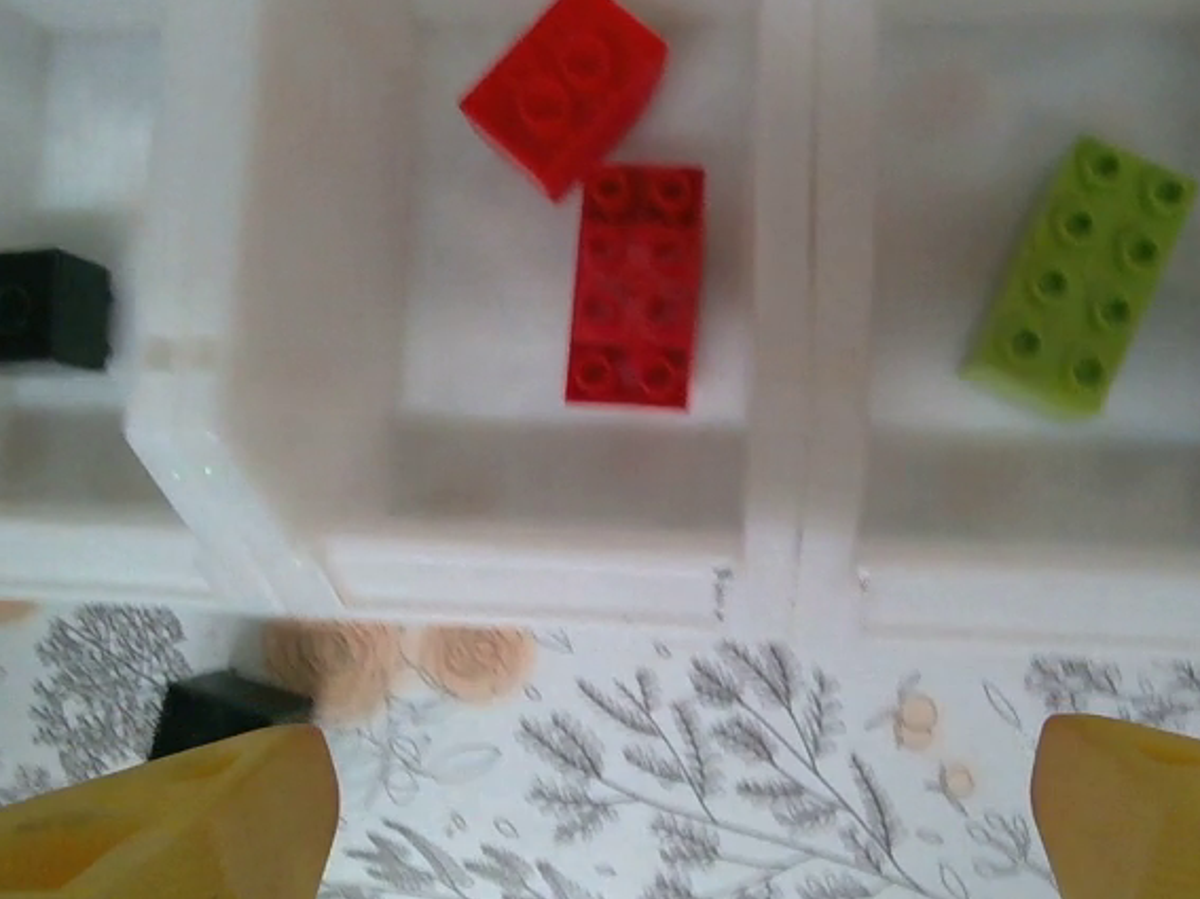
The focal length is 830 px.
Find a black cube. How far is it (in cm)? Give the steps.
Location: (45, 305)
Edges: (52, 250), (52, 360)
Apparent size = 360 - 250 = 110 px
True size ~ 3.0 cm
Depth = focal length * true size / apparent size = 830 * 3.0 / 110 = 22.6 cm
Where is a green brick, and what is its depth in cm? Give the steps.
Location: (1080, 271)
Edges: (1026, 399), (1134, 156)
Apparent size = sqrt((1134 - 1026)**2 + (399 - 156)**2) = 266 px
True size ~ 6.5 cm
Depth = focal length * true size / apparent size = 830 * 6.5 / 266 = 20.3 cm
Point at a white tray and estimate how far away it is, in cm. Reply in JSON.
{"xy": [585, 570], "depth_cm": 18.4}
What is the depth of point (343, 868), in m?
0.226
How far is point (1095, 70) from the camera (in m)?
0.225
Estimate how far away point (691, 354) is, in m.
0.208
